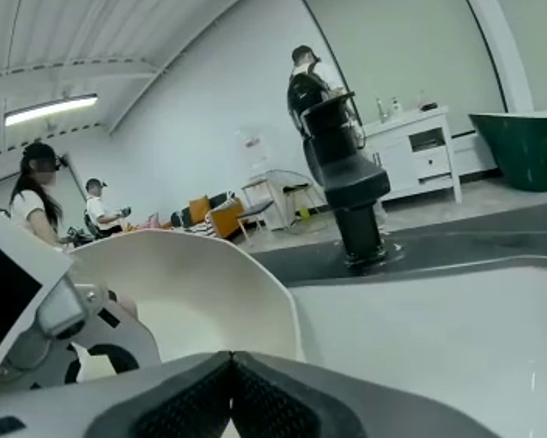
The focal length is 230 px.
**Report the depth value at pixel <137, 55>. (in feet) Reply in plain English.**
It's about 8.6 ft away.

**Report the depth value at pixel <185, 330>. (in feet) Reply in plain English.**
It's about 0.9 ft away.

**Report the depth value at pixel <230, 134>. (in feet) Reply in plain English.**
It's about 10.0 ft away.

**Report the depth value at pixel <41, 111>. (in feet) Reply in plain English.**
It's about 6.0 ft away.

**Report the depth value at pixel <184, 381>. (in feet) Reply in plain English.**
It's about 0.2 ft away.

